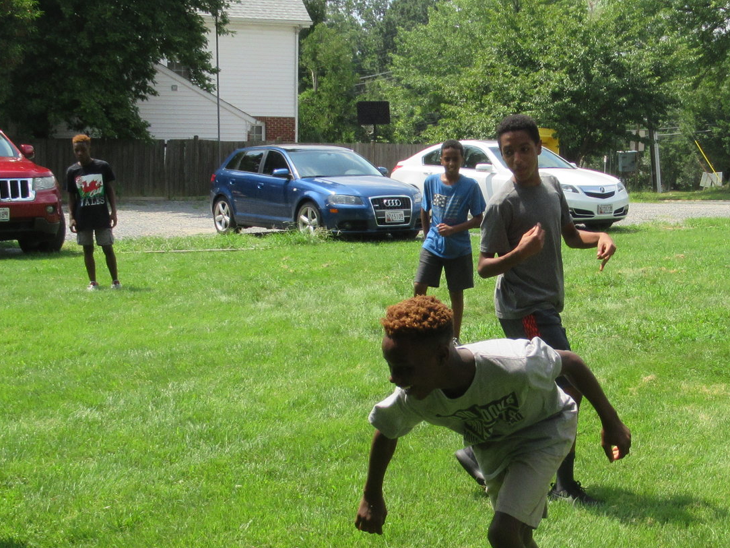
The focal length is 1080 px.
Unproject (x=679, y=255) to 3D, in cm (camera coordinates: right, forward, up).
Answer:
(438, 1468, 27)

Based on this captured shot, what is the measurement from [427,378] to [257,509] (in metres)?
2.17

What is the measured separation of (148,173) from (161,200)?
4.93 ft

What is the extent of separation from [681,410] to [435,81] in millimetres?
44459

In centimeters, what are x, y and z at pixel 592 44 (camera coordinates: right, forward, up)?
(721, 3389, 727)

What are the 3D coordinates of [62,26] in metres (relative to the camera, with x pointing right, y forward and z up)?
(-7.85, 30.07, 6.50)

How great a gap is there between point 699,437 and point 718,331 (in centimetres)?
314

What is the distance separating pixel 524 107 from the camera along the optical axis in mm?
34126

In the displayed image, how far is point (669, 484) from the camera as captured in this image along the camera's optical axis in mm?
5648

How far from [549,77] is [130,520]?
30162 millimetres

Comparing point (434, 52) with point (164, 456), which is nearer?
point (164, 456)

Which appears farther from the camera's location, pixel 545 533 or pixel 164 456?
pixel 164 456

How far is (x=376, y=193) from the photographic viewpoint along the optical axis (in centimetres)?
1769

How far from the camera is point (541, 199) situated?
5.64 meters

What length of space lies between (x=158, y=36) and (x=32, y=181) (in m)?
15.4

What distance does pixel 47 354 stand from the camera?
9144 mm

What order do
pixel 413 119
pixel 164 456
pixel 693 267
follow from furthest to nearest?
pixel 413 119
pixel 693 267
pixel 164 456

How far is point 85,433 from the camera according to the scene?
6.77 metres

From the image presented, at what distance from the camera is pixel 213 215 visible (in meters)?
21.8

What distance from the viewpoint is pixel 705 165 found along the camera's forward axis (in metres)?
59.9

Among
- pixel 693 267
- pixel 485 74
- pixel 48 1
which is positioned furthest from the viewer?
pixel 485 74

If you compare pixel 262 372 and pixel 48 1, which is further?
pixel 48 1

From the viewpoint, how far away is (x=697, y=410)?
718 cm
